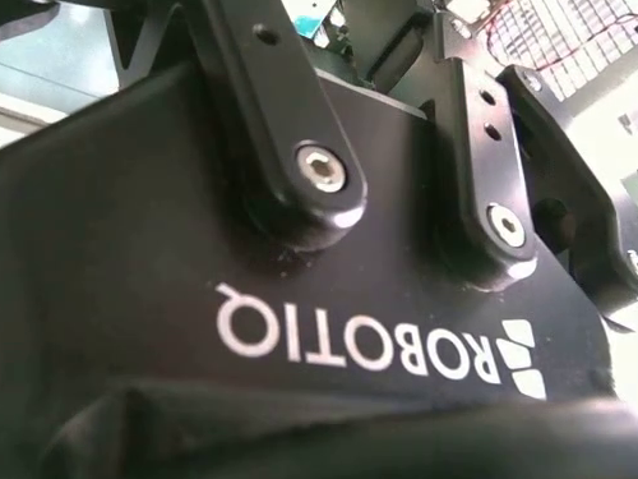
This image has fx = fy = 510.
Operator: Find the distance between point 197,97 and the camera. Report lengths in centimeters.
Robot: 8.2
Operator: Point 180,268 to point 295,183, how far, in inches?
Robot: 0.8
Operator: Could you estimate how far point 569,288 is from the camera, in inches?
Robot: 4.0
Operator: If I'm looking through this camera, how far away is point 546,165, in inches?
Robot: 5.1
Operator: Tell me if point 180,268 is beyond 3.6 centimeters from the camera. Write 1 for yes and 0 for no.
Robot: 1
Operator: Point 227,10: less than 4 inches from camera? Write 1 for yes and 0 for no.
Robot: 1
